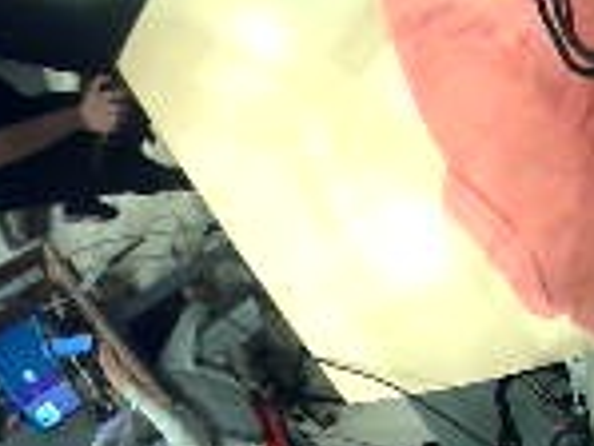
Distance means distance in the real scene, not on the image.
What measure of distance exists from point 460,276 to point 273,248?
0.263 m

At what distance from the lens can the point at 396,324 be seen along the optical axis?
0.376 meters

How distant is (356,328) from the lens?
41.2 cm

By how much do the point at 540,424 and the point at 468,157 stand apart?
0.658m

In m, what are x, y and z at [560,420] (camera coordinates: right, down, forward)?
(0.594, 0.396, 0.412)

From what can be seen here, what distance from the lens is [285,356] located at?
1.594 m

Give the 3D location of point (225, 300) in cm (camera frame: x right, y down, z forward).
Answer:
(-42.0, 43.6, 165.7)

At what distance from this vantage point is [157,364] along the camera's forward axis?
93.4cm

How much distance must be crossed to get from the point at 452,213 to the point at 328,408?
5.728 feet

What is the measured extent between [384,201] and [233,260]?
4.244ft

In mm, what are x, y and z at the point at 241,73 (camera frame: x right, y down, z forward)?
(-73, -200, 386)

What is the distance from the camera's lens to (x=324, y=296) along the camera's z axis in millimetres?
425

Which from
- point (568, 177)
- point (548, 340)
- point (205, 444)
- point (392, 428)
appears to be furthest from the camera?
point (392, 428)

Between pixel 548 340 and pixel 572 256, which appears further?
pixel 548 340

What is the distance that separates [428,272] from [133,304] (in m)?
1.061

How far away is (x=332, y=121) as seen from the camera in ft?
1.135

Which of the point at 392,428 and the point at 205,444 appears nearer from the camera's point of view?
the point at 205,444

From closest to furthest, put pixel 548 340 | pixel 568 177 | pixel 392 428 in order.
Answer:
pixel 568 177, pixel 548 340, pixel 392 428

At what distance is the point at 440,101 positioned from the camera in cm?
24.8

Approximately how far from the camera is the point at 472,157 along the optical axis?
24.0cm

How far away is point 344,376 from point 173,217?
5.182 feet

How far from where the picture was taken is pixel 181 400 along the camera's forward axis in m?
0.895

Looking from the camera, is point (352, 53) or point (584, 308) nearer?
point (584, 308)
